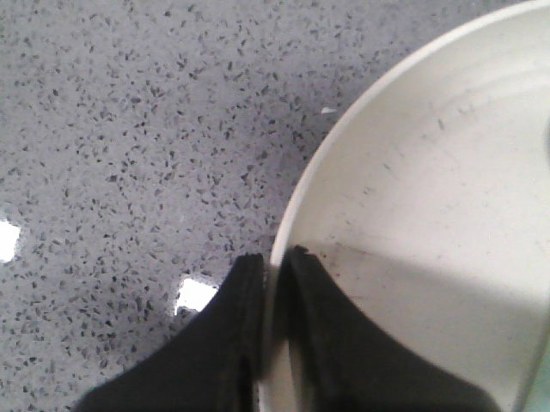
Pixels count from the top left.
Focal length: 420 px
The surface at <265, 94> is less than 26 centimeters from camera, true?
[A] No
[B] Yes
B
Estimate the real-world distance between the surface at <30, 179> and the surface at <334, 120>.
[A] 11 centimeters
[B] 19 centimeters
A
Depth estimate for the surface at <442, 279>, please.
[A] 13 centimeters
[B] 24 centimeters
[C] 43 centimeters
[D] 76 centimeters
A
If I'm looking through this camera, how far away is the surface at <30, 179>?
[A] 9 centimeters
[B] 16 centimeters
B
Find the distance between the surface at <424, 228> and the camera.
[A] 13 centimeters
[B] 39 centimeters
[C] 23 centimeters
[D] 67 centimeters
A
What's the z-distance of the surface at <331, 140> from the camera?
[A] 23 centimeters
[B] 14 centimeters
B
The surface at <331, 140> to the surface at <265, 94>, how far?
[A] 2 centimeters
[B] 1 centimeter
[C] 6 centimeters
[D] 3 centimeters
D
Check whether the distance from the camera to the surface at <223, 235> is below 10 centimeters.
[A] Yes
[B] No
B
